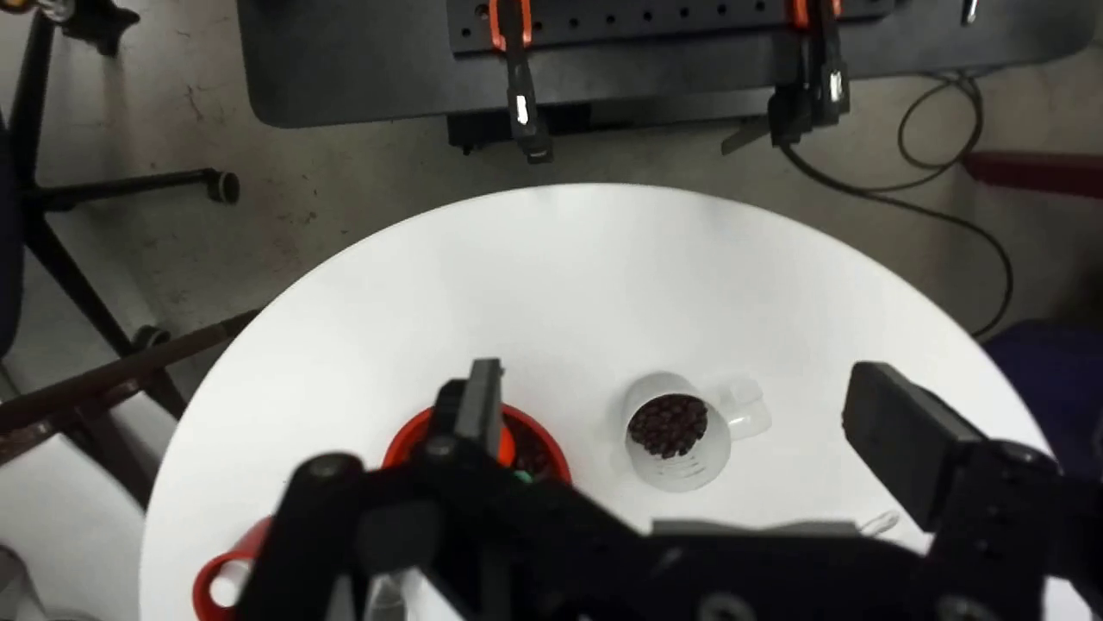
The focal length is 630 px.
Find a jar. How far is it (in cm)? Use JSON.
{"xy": [680, 470], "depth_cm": 58.4}
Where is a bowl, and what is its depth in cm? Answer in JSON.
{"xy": [556, 448], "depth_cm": 54.5}
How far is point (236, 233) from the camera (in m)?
1.50
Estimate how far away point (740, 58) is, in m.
0.44
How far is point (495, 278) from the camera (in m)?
0.57
